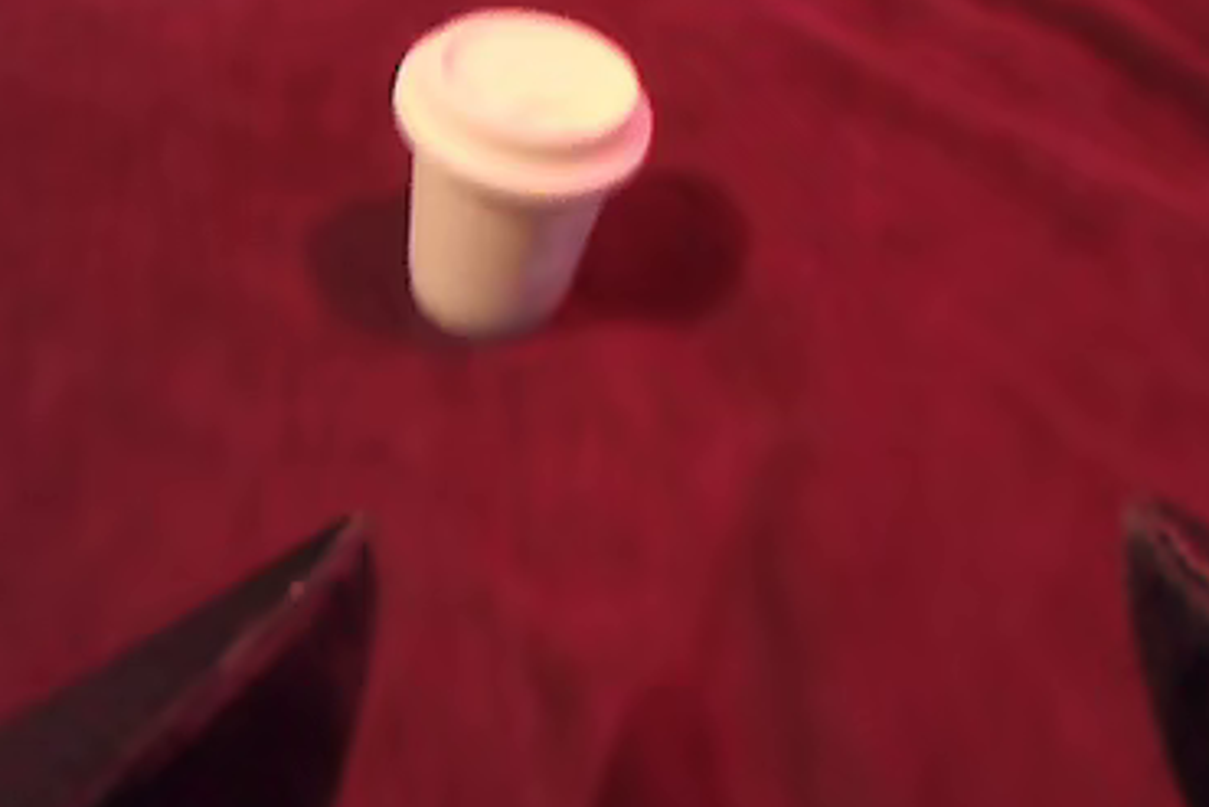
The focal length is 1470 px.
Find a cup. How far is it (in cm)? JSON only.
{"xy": [521, 109], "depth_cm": 19.7}
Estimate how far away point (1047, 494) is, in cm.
22.5
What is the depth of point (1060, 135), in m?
0.295
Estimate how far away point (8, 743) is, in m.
0.089
